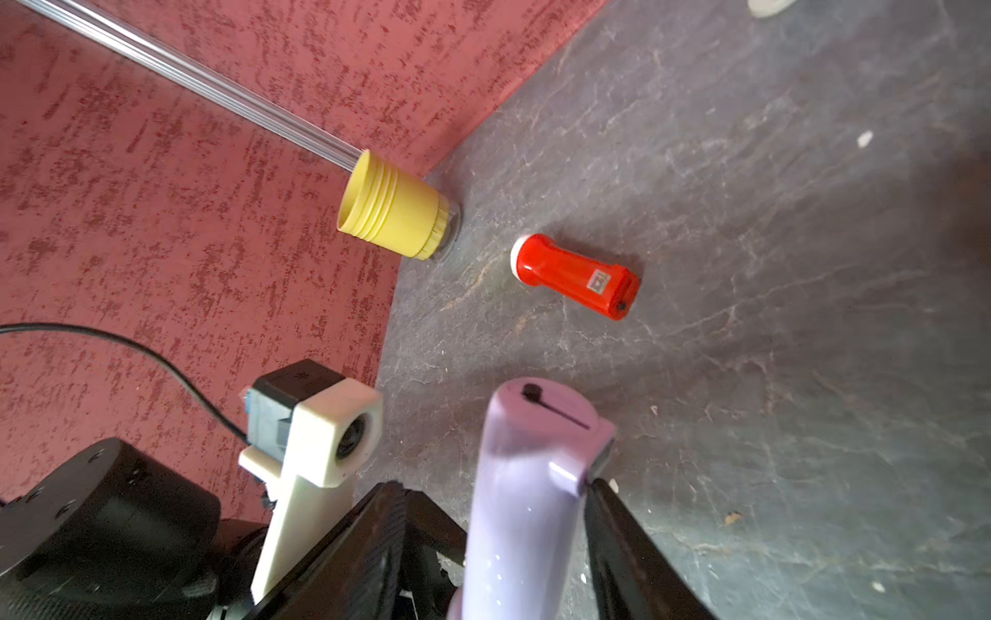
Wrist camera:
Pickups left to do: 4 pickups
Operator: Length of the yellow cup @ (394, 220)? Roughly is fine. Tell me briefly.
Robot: Best guess, 17 centimetres.
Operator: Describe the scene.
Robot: A black gripper holds a light purple object above a grey, marbled-looking surface. A small red object with a white end and a yellow ribbed container are on the surface. Behind them is a textured reddish wall with a pipe running along it.
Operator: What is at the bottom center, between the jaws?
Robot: A light purple, rounded object
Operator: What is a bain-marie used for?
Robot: Heating food gently over hot water
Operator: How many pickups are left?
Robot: There are 4 pickups left.
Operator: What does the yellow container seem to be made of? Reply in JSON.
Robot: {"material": "plastic"}
